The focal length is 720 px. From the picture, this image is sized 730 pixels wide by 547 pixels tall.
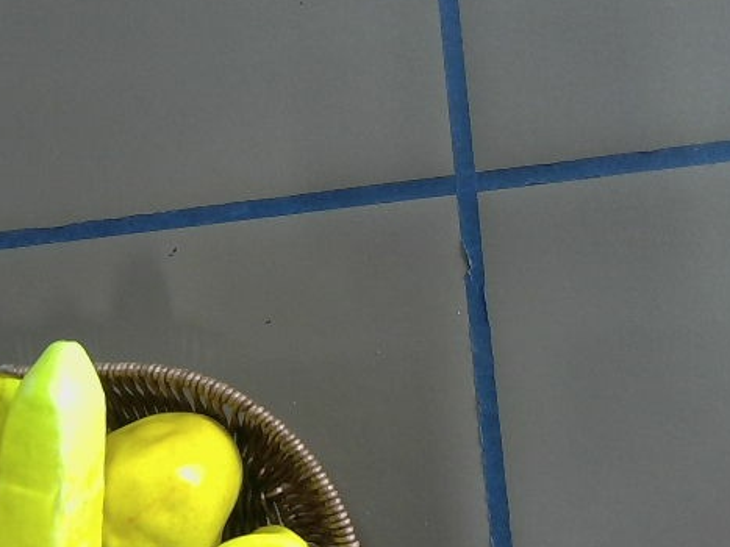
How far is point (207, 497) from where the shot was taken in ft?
1.021

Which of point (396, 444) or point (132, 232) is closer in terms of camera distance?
point (396, 444)

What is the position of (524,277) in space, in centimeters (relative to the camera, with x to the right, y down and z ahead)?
(7.9, 0.2, 35.8)

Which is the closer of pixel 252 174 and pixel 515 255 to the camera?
pixel 515 255

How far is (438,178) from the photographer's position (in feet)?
1.208

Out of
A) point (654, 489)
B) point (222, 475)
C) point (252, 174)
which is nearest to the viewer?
point (222, 475)

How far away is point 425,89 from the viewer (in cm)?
37.0

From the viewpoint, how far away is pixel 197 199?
39.0 cm

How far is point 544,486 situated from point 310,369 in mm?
131

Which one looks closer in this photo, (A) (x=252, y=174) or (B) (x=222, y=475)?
(B) (x=222, y=475)

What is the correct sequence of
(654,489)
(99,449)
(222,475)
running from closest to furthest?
(99,449), (222,475), (654,489)

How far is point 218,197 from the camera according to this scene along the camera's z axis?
0.388 metres

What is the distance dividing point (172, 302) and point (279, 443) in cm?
10.6

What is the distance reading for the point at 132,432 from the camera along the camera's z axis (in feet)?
1.072

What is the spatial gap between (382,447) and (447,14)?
22.4 cm

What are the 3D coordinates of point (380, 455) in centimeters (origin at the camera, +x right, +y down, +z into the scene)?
(0.8, 9.3, 36.7)

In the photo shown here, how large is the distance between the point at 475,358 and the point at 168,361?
0.164 metres

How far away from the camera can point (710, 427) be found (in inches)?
13.44

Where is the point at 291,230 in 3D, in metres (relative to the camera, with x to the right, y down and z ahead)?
(-0.039, -0.023, 0.380)

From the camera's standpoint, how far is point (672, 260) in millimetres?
346

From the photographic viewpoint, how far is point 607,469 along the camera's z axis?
13.72 inches

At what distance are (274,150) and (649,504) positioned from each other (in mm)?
258

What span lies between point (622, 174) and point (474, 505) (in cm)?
17.9
